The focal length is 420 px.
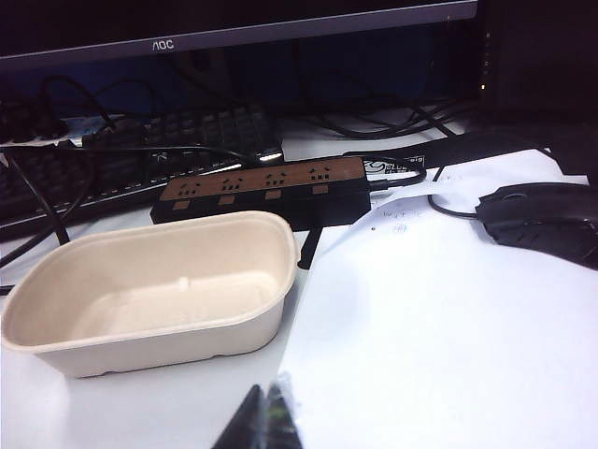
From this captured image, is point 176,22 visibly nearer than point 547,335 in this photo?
No

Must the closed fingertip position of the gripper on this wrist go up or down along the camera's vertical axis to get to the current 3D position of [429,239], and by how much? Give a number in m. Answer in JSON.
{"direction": "up", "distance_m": 0.024}

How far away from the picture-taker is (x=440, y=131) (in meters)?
0.51

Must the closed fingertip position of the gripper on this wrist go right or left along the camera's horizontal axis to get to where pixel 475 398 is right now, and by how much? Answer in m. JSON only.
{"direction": "right", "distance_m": 0.099}

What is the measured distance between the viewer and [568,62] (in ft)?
1.32

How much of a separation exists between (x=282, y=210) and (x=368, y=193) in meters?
0.07

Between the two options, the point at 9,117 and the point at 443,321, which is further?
the point at 9,117

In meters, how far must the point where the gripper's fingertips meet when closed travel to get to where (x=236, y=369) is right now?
0.18

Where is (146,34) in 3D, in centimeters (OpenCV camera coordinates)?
(-16.2, -19.3, 43.7)

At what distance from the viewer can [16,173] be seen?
460 millimetres

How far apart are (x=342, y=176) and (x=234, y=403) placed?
215 mm

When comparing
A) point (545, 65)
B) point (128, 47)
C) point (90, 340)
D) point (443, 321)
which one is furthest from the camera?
point (128, 47)

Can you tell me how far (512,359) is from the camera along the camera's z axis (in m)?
0.24

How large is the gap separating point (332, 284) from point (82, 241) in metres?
0.19

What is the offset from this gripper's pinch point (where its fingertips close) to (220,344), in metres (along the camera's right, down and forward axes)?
(-0.041, 0.036, 0.161)

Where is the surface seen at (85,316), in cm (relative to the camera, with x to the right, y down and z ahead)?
(-16.4, 7.0, 31.9)

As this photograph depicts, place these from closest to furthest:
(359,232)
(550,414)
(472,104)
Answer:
(550,414)
(359,232)
(472,104)

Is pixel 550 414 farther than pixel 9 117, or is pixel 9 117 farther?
pixel 9 117

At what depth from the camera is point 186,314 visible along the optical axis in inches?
12.07

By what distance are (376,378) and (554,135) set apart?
32.7 cm

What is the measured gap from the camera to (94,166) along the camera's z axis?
444 millimetres

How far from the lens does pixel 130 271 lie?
325 millimetres

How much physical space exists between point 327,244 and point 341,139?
0.695 ft

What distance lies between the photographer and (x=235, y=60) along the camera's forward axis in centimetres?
56.9

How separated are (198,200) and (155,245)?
78mm

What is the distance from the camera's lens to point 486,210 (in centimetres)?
33.0

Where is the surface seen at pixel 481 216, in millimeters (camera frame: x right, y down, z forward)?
(138, -5, 332)
